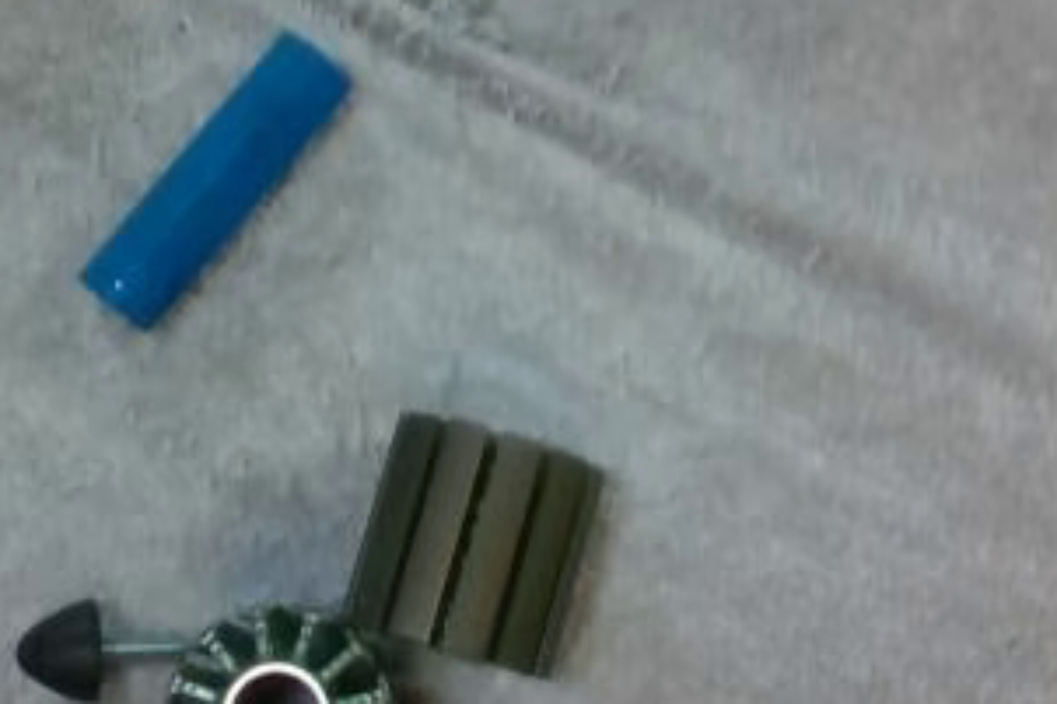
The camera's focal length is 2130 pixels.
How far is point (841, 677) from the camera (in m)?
0.401
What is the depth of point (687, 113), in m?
0.425
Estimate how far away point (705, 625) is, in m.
0.405
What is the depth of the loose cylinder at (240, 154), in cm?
42.3
